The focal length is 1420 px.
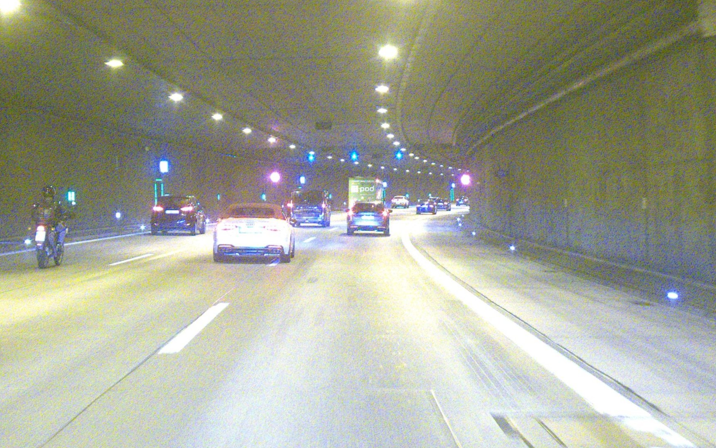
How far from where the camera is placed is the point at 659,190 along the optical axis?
2645cm

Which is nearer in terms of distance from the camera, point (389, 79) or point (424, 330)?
point (424, 330)

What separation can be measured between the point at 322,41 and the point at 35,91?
13813mm

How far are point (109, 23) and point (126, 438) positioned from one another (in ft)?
67.1

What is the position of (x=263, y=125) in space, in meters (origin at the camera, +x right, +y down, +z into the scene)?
(-4.52, -4.64, 67.65)

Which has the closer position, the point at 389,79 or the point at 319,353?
the point at 319,353

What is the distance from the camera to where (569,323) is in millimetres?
17483

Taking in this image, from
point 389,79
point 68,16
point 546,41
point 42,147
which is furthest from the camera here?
point 42,147

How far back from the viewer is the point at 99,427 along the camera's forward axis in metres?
9.39

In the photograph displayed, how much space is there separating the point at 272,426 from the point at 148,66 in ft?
96.2

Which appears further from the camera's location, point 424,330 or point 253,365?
point 424,330

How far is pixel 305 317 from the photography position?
17.9 metres

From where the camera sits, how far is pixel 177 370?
12.4 meters

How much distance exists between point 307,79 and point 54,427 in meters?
34.0

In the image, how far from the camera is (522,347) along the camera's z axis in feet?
47.4

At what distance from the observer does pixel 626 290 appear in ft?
79.0

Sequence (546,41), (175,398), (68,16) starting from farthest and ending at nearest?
1. (546,41)
2. (68,16)
3. (175,398)

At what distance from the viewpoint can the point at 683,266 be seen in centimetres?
2461

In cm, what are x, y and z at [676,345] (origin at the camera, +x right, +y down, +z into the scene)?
(333, 127, 1490)

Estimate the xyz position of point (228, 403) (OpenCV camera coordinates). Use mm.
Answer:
(-962, 1326, 10545)

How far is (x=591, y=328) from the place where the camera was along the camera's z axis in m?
16.8

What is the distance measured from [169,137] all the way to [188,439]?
61.3 m

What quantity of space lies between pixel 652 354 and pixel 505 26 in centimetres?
1716
